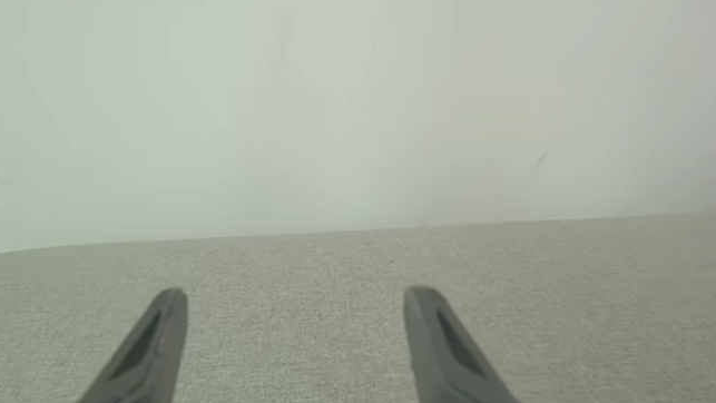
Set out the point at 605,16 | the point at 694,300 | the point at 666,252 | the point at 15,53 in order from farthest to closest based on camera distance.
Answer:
the point at 605,16
the point at 15,53
the point at 666,252
the point at 694,300

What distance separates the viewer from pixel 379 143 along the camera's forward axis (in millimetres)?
603

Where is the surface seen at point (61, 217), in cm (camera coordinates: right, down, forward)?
(-33.3, 1.5, 58.1)

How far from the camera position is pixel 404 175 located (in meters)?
0.620

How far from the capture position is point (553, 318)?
0.313 meters

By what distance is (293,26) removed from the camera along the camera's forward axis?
0.552 m

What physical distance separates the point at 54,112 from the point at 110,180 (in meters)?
0.088

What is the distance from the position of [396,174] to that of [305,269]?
0.273 metres

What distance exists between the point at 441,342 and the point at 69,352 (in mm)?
263

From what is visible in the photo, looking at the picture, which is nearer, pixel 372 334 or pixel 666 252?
pixel 372 334

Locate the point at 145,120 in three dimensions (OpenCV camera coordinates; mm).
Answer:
(-220, -85, 561)

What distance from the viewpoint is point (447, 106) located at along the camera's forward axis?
0.600 meters

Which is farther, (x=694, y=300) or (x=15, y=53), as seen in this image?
(x=15, y=53)

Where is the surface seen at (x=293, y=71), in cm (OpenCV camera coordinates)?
(-6.5, -12.8, 56.6)

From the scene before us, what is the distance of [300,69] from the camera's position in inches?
22.29

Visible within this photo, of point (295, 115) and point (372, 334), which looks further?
point (295, 115)

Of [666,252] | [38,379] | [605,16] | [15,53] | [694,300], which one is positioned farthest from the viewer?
[605,16]

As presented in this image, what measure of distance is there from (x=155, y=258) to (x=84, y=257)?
0.199 feet

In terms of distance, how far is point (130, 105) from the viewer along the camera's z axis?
554 millimetres

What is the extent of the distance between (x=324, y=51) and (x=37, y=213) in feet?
1.184

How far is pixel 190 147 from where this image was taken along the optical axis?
57.7 centimetres

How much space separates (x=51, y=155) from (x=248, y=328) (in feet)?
1.282

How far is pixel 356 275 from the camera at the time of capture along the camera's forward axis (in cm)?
35.9
